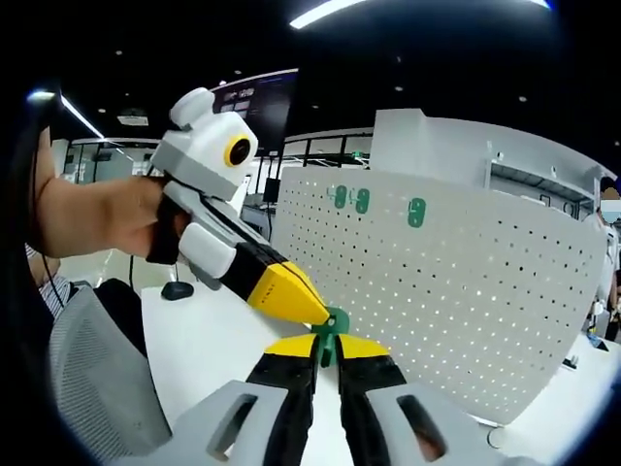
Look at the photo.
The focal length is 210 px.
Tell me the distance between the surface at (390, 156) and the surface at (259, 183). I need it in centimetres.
Estimated: 336.7cm.
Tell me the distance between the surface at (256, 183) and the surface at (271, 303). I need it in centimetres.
Estimated: 518.4cm.
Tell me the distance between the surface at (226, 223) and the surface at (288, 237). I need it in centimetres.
Estimated: 36.4cm.
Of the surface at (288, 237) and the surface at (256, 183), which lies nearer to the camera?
That's the surface at (288, 237).
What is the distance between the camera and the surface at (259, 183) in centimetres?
485.0cm or so.
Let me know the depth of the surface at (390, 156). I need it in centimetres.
266.3cm, roughly.
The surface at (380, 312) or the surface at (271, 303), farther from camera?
The surface at (380, 312) is further.
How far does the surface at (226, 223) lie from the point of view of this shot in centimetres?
14.7cm from the camera.
